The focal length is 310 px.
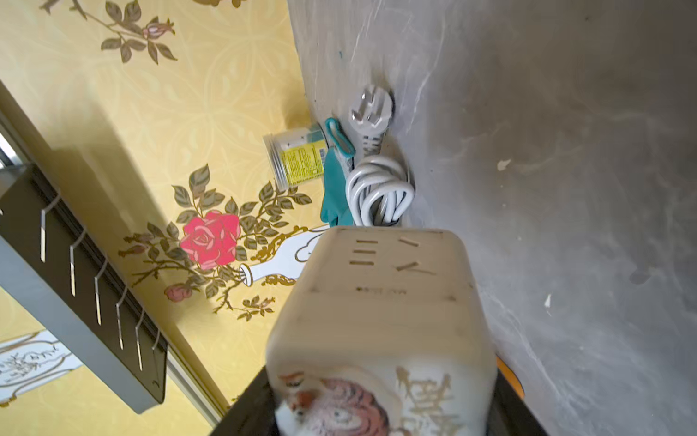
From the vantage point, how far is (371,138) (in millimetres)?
252

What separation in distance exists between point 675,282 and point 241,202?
625mm

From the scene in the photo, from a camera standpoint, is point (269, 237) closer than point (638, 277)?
No

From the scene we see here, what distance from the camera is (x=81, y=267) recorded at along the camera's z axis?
1.631ft

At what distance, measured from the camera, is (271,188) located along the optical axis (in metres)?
0.64

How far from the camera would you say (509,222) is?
0.16 m

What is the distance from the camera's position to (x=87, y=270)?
19.96 inches

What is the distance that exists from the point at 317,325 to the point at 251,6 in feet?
1.65

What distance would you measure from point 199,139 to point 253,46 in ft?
0.56

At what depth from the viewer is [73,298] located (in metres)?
0.46

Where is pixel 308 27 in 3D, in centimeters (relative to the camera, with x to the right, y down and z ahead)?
(-5.1, -23.3, 40.1)

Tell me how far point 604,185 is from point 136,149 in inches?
23.53

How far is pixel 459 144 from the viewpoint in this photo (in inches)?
7.20

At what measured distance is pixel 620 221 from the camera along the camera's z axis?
109 millimetres

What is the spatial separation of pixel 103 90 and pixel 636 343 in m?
0.60

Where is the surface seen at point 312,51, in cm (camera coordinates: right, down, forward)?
(-4.7, -21.2, 41.6)

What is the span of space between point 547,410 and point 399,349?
181 millimetres

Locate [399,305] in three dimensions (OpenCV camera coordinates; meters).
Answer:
(0.012, 0.018, 0.071)

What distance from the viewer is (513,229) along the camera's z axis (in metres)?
0.16

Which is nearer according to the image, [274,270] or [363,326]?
[363,326]

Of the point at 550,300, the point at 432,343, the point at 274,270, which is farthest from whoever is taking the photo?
the point at 274,270

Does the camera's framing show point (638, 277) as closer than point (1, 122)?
Yes

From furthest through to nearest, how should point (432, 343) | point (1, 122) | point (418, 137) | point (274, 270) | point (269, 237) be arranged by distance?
point (274, 270) > point (269, 237) > point (1, 122) > point (418, 137) > point (432, 343)
